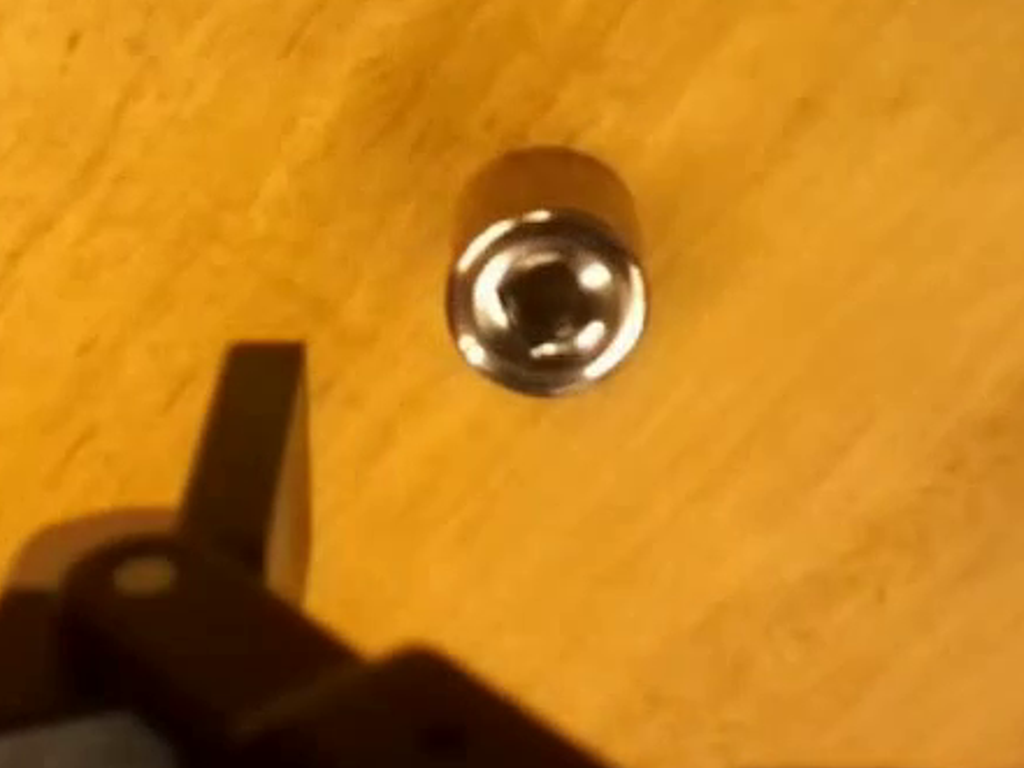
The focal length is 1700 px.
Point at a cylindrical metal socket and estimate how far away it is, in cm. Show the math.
Pixel: (544, 274)
Edge pixels: (449, 272), (644, 272)
Span in the image = 644 − 449 = 195 px
Physical span ≈ 2.5 cm
Distance from the camera = focal length × physical span ÷ span in the image = 1700 × 2.5 ÷ 195 = 21.8 cm
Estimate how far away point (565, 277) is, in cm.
22.0
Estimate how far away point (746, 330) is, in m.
0.252
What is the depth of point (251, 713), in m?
0.096
